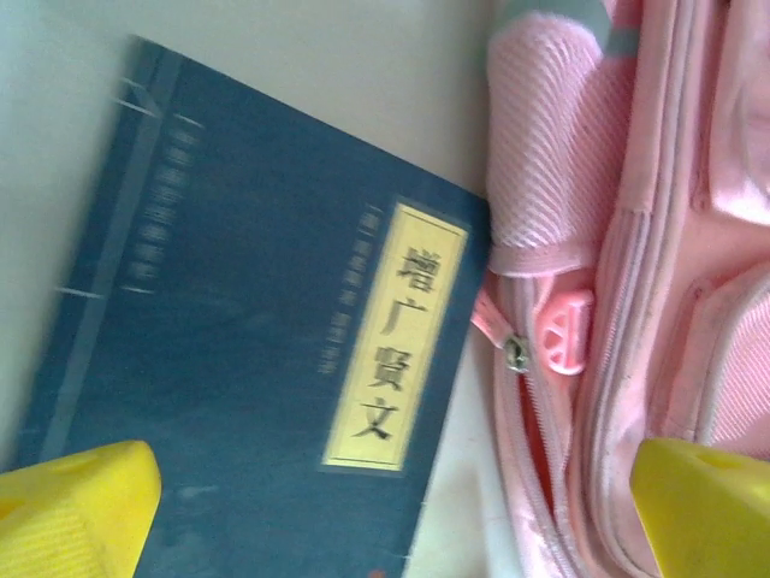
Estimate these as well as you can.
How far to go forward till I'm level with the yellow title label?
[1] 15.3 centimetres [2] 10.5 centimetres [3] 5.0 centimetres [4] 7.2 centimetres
[4]
